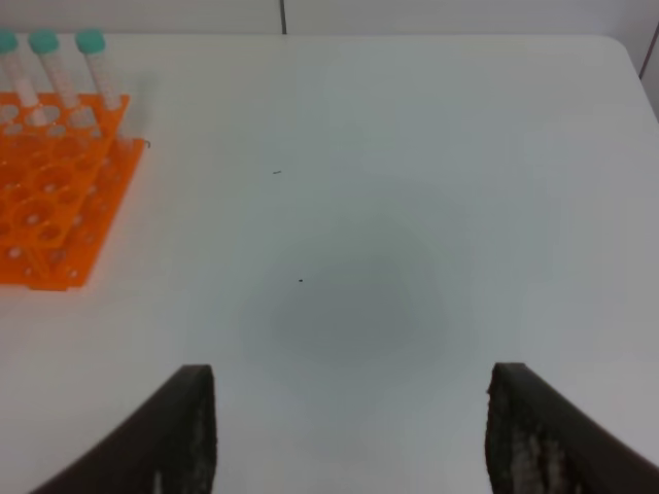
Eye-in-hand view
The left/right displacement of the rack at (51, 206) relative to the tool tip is 18.6 cm to the left.
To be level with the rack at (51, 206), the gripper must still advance 32.2 cm.
